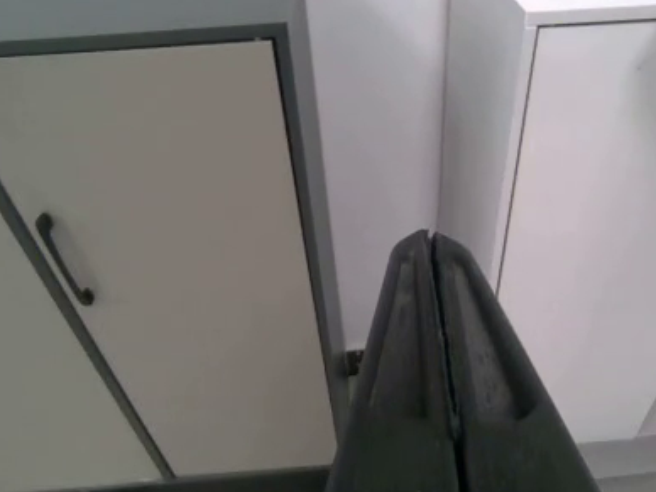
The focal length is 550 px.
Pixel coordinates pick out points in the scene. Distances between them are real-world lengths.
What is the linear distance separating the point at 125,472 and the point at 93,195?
471 millimetres

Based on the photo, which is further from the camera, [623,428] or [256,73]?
[623,428]

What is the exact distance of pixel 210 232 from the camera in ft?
1.75

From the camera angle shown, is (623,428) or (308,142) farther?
(623,428)

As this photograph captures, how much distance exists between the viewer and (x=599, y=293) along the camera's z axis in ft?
1.91

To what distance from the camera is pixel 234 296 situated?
1.922ft

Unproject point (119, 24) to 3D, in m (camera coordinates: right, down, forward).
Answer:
(-0.155, -0.167, 0.442)

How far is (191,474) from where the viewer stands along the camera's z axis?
2.638 ft

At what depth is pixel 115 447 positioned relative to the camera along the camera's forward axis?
752 millimetres

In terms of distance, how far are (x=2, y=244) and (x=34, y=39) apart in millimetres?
203

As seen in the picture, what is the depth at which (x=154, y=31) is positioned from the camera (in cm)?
42.6

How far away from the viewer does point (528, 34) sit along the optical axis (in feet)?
1.35

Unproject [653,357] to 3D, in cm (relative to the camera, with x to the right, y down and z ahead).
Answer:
(41.3, 14.1, 65.2)

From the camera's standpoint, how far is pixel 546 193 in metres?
0.50

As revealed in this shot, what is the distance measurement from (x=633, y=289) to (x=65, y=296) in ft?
1.97

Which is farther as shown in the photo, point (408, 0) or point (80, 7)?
point (408, 0)

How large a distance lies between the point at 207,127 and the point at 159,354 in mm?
292

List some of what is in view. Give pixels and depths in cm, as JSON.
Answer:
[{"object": "white cabinet", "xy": [609, 217], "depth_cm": 51.6}]
